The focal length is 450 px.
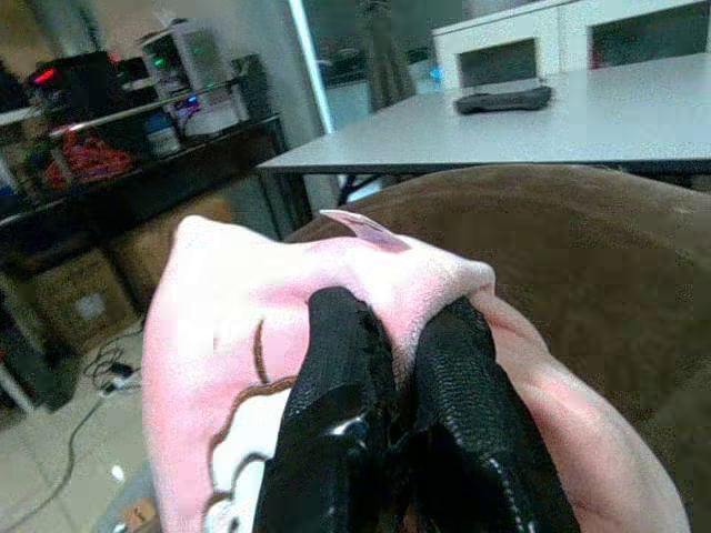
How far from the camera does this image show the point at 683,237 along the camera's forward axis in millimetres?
389

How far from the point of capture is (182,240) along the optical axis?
0.600 feet

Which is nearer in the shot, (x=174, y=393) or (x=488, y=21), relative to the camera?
(x=174, y=393)

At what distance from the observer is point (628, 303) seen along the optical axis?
39.9cm

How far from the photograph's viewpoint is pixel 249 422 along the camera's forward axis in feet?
0.381

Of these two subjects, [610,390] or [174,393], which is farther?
[610,390]

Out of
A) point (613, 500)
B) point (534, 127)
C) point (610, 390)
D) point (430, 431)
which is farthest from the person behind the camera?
point (534, 127)

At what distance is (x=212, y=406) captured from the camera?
0.401ft

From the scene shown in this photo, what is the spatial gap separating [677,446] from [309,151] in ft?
2.985

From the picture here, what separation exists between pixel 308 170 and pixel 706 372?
78.0cm

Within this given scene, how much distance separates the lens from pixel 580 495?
85 millimetres

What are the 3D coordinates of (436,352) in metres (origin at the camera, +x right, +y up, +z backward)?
(0.013, -0.014, -0.070)

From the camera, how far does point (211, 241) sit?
17.0 centimetres

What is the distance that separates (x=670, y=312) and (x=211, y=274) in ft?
1.233

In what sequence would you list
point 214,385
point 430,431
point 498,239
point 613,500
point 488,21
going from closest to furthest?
1. point 430,431
2. point 613,500
3. point 214,385
4. point 498,239
5. point 488,21

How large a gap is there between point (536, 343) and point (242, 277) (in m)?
0.086

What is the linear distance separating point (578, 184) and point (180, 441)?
0.503 m

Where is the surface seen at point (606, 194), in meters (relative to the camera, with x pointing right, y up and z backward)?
(0.264, 0.071, -0.472)

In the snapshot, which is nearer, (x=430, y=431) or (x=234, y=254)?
(x=430, y=431)

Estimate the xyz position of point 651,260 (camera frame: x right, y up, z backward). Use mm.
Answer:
(262, 2, -395)

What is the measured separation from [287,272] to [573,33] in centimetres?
122.5

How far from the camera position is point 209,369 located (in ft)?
0.411

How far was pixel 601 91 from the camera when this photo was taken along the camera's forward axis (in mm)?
876
